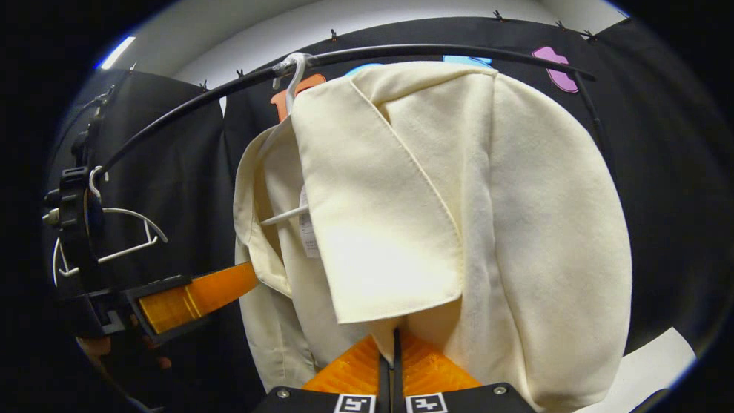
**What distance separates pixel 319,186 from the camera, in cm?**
14 cm

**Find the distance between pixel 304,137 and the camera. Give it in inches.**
6 in

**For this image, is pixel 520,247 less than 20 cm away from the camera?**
yep

